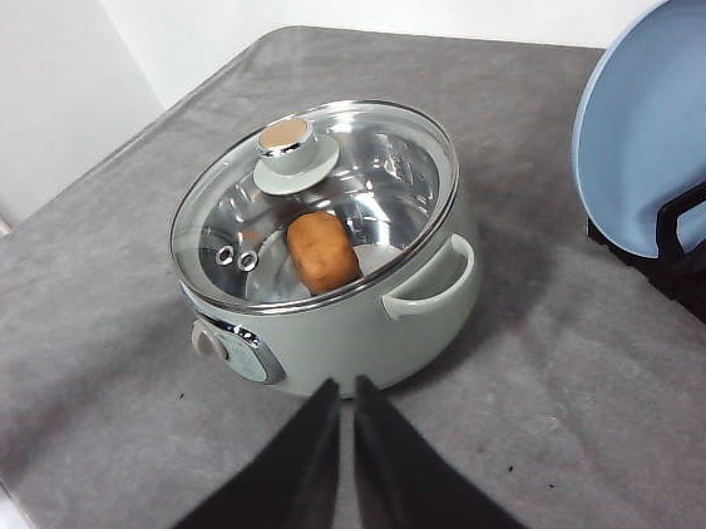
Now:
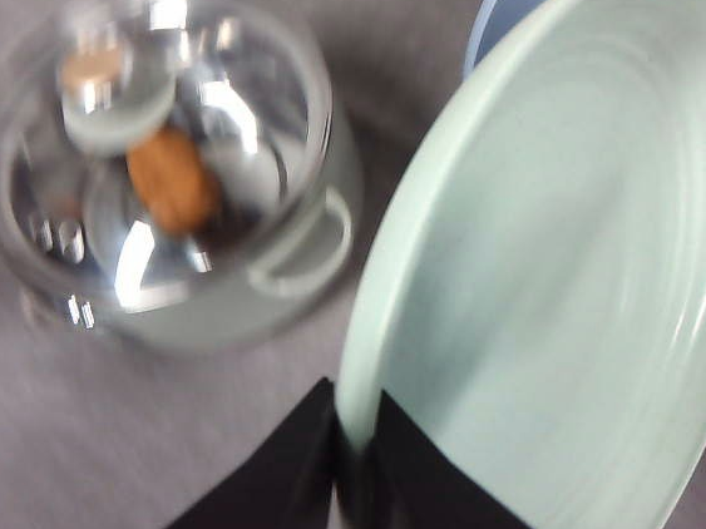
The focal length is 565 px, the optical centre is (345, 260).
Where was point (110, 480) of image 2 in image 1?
hidden
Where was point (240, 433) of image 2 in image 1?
hidden
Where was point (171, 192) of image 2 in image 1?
[320, 250]
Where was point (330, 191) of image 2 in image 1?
[456, 232]
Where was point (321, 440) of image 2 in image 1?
on the gripper
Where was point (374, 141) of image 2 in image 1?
[493, 236]
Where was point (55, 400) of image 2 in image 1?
[194, 448]
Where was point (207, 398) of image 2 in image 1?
hidden
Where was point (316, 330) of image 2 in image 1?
[439, 390]
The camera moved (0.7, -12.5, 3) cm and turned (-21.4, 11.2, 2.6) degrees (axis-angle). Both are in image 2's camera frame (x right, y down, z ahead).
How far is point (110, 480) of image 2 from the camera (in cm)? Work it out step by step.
In image 1: hidden, so can't triangulate
Depth ≈ 42.0 cm
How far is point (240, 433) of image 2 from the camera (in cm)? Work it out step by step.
In image 1: hidden, so can't triangulate
Depth ≈ 41.6 cm
